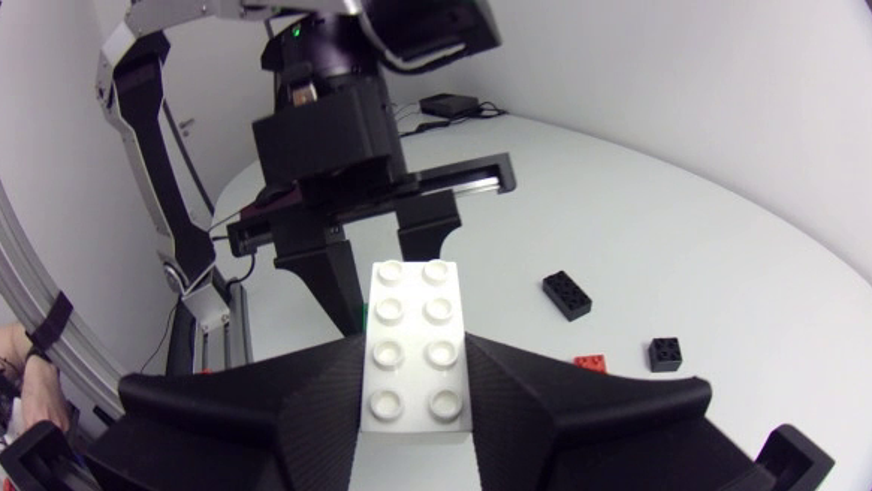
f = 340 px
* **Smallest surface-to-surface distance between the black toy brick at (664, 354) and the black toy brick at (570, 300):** 0.086 m
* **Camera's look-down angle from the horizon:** 35°
